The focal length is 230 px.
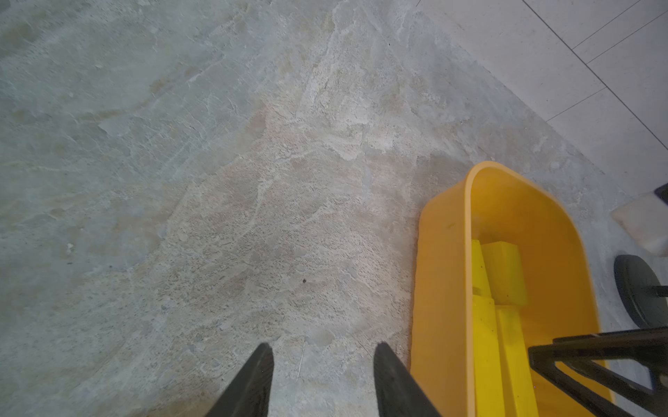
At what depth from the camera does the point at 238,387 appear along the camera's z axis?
0.069 metres

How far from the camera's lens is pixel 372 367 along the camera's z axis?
0.592 ft

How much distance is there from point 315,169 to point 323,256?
0.237 ft

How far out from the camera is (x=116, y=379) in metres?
0.125

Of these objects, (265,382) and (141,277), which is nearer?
(265,382)

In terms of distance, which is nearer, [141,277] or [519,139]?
[141,277]

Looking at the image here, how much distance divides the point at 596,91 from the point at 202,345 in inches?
25.08

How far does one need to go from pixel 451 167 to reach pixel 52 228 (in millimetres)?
347

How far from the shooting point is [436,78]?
0.321m

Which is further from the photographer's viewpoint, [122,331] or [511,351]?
[511,351]

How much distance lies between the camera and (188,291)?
148 mm

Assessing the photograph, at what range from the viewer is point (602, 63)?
359mm

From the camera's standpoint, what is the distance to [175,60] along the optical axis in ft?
0.603

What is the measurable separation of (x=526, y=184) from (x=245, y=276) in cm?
25.6

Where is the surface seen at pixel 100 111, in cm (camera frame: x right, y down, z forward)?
(-14.9, -6.7, 15.5)

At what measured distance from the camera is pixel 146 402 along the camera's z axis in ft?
0.418

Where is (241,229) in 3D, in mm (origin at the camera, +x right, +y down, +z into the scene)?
(-61, 8, 170)

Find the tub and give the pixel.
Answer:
[441, 270]
